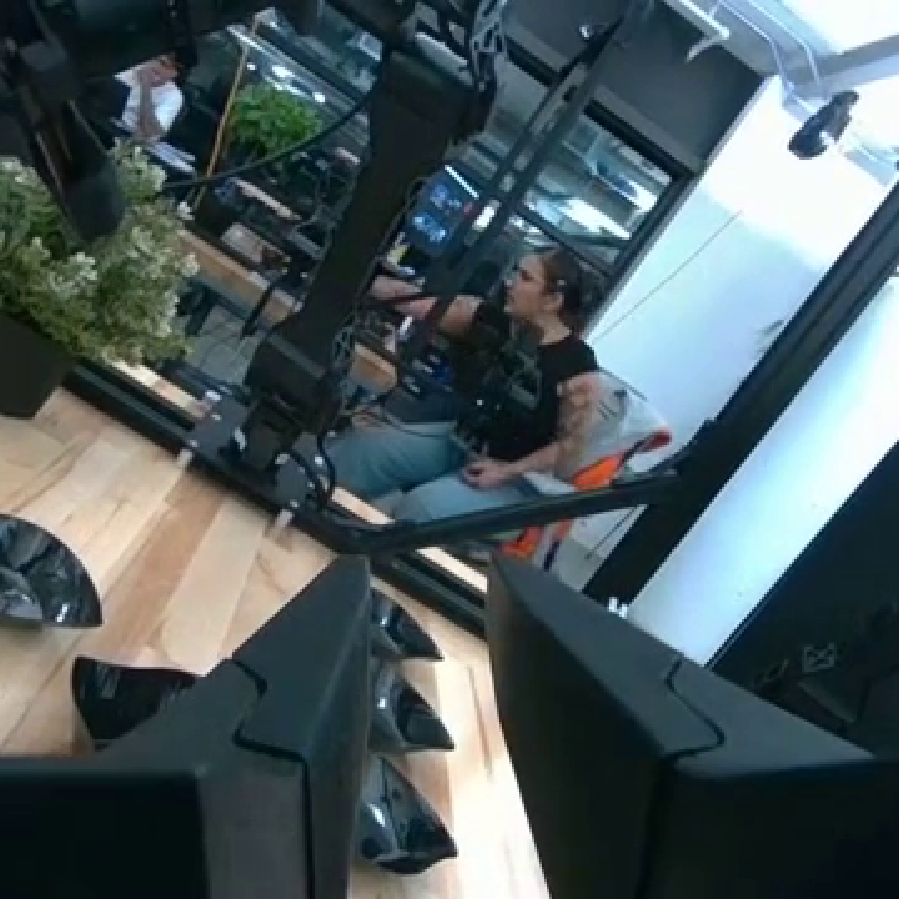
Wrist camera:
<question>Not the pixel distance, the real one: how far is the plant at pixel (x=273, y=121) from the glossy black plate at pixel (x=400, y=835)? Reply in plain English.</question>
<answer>The actual distance between the plant at pixel (x=273, y=121) and the glossy black plate at pixel (x=400, y=835) is close to 189.6 cm.</answer>
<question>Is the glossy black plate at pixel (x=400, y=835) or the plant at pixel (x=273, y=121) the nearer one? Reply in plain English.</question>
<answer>Of the glossy black plate at pixel (x=400, y=835) and the plant at pixel (x=273, y=121), the shallower in depth is the glossy black plate.</answer>
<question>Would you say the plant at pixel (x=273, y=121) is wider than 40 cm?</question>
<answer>no</answer>
